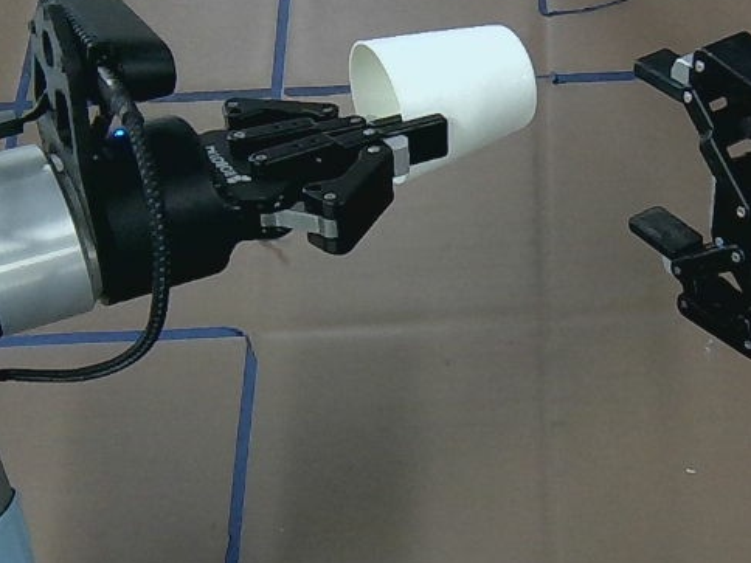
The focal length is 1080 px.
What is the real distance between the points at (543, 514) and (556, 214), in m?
0.263
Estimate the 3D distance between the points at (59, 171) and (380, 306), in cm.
45.6
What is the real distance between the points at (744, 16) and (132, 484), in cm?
67.2
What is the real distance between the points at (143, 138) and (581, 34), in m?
0.610
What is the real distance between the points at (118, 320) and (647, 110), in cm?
48.8
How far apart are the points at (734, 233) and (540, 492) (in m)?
0.372
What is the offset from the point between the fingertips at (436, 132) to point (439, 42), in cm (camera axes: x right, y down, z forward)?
0.0, -5.3, 2.3
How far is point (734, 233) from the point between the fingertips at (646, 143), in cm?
8.2
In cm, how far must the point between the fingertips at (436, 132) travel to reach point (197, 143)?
13.3
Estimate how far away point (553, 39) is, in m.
1.000
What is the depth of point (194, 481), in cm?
84.2
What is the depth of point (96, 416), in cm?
87.0
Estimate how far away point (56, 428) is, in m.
0.869
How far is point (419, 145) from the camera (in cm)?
53.8
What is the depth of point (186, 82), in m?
1.001
